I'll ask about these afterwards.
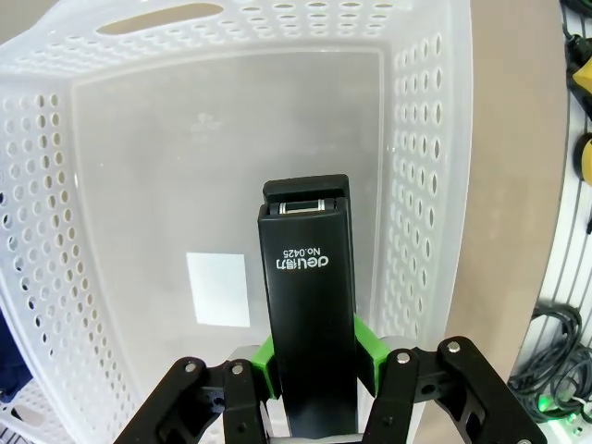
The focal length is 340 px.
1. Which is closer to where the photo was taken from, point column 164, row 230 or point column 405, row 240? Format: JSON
{"answer": "point column 405, row 240"}
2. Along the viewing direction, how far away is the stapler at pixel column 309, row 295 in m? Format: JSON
{"answer_m": 0.105}
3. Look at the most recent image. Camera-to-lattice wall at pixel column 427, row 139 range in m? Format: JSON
{"answer_m": 0.113}
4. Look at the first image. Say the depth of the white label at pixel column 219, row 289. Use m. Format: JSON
{"answer_m": 0.199}
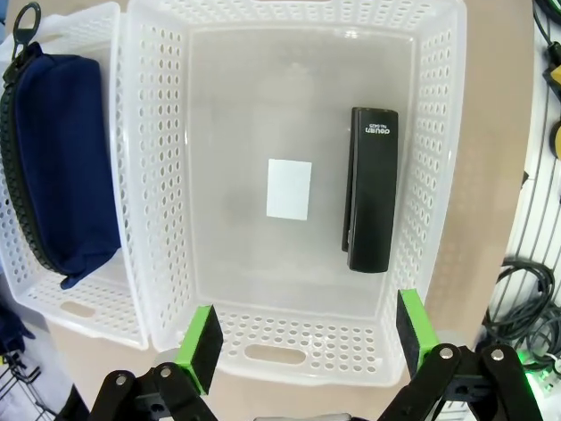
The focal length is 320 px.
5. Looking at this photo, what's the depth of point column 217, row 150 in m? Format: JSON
{"answer_m": 0.270}
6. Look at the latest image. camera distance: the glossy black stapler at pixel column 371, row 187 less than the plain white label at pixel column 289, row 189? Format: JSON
{"answer": true}
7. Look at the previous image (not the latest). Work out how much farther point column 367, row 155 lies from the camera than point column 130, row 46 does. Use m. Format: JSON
{"answer_m": 0.042}
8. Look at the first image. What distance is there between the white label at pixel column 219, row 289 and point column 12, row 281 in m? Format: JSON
{"answer_m": 0.125}
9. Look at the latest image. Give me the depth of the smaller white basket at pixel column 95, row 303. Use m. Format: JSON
{"answer_m": 0.305}
